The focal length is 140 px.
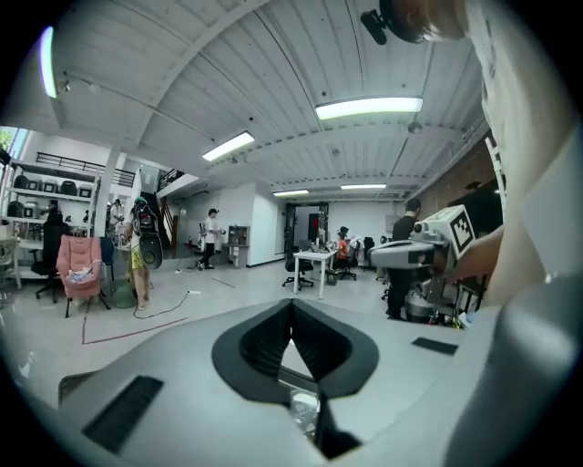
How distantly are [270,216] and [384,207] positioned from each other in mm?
4204

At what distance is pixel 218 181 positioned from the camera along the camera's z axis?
4298 millimetres

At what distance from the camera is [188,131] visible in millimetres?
1848

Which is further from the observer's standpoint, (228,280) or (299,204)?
(299,204)

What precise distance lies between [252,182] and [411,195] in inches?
209.09

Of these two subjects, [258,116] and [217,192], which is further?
[217,192]

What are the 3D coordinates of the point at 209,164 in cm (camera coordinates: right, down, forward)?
(-221.5, -187.6, 318.2)

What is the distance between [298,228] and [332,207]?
1491 mm

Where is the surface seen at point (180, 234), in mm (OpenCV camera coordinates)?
(-5434, 56, 5681)

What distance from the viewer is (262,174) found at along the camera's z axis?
3816mm

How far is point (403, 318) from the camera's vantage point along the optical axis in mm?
1388

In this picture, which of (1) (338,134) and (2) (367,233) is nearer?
(1) (338,134)

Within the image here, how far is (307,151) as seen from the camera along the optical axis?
2.70 metres

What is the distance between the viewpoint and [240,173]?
12.363ft

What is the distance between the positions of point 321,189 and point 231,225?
131.73 inches

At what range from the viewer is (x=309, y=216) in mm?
5104

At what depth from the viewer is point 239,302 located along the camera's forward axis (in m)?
1.95
